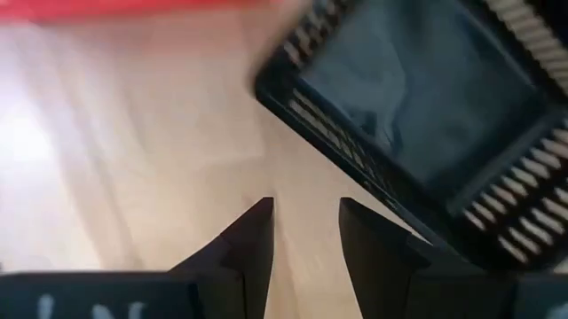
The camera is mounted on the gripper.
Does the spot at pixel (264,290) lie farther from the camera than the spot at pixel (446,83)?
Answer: nope
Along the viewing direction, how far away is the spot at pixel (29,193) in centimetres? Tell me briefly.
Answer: Estimated at 17.1 centimetres.
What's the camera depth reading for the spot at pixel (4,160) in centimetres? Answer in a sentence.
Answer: That's 16.5 centimetres.
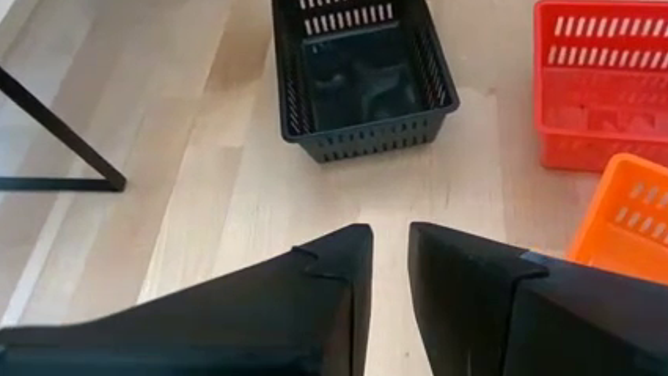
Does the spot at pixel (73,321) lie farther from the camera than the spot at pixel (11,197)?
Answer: nope
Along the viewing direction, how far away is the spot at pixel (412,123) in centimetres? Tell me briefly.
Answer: Estimated at 32.7 centimetres.
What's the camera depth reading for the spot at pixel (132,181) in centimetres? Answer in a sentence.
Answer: That's 39.1 centimetres.
